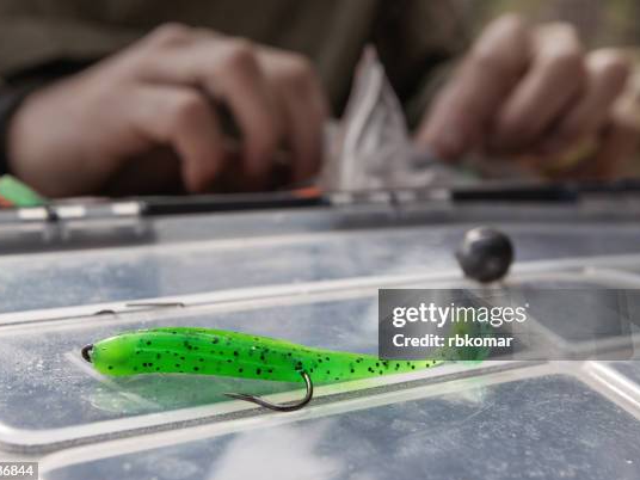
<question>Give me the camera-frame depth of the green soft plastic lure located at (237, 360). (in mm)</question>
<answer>The camera is 240 mm from the green soft plastic lure located at (237, 360).</answer>
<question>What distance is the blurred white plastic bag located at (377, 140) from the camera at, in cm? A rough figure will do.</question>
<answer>It's about 45 cm away.</answer>
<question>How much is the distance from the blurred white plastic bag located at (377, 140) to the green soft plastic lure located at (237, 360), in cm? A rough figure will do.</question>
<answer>Around 23 cm.</answer>
